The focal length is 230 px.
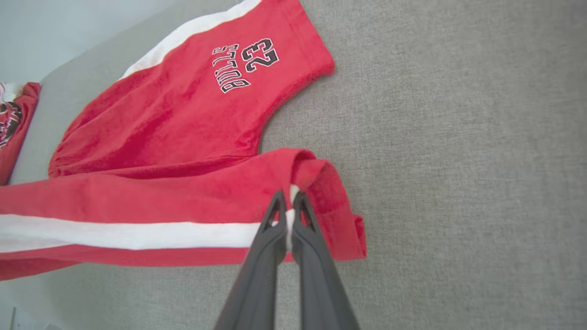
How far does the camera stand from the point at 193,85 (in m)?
0.21

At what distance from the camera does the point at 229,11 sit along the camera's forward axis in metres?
0.23

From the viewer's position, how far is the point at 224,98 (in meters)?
0.20

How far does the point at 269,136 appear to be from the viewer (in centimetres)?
18.5

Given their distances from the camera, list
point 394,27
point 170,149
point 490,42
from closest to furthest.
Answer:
point 490,42 < point 394,27 < point 170,149

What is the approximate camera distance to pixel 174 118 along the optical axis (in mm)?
211

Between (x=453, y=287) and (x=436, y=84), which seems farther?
(x=436, y=84)

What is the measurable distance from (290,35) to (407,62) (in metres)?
0.10

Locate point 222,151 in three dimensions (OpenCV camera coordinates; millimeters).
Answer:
(-58, -11, 187)

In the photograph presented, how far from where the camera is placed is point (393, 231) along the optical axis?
144mm

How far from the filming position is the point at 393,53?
0.558ft

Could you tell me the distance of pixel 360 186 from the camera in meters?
0.15

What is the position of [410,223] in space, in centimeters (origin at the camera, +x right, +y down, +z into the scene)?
(7.4, 3.7, 14.1)

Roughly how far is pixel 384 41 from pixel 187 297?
263mm

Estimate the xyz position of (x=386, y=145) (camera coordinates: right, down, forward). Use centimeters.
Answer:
(6.5, -1.3, 15.5)

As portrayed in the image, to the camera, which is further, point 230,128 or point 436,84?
point 230,128

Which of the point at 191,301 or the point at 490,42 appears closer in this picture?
the point at 490,42

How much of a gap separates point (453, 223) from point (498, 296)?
4.5 centimetres

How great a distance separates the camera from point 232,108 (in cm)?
19.3

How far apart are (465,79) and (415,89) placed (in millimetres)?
32

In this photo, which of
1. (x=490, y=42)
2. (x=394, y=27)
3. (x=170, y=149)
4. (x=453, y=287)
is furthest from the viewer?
(x=170, y=149)

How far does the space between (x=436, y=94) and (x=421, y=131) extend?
0.094 ft

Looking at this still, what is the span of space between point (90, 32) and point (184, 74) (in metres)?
0.58
